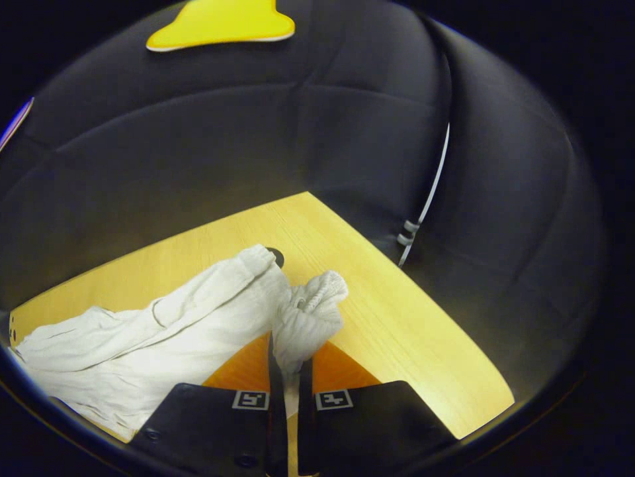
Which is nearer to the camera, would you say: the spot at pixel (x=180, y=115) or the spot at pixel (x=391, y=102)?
The spot at pixel (x=180, y=115)
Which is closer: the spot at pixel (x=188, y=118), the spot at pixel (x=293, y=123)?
The spot at pixel (x=188, y=118)
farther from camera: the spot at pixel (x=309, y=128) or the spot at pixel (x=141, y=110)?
The spot at pixel (x=309, y=128)
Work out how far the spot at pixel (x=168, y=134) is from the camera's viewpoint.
6.9 inches
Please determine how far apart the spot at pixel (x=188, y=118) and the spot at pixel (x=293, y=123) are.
5.6 inches
